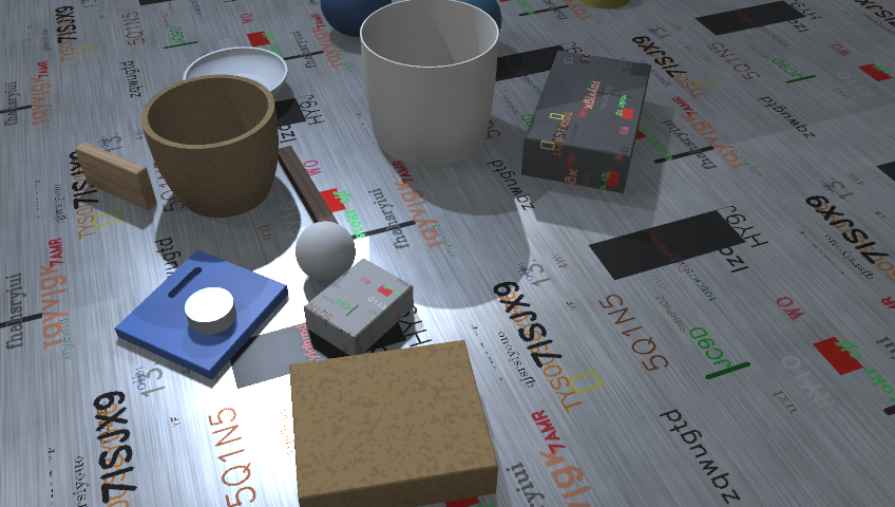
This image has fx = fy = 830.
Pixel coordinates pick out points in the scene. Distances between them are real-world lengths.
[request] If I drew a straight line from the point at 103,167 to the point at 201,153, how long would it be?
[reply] Around 10.2 cm
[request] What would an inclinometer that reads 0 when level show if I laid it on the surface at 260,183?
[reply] Around 77 deg
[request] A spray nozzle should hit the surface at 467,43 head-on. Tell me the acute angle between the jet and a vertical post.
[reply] Around 88 deg
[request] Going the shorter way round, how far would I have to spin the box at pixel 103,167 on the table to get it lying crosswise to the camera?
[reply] Around 29 deg
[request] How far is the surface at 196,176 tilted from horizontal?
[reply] Around 86 deg
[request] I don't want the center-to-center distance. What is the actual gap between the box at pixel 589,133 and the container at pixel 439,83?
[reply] Around 3.4 cm
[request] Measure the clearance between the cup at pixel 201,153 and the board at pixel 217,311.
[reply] Around 3.7 cm
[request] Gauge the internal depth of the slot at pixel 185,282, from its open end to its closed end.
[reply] Around 0.4 cm
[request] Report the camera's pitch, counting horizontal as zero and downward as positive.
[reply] Around 44 deg
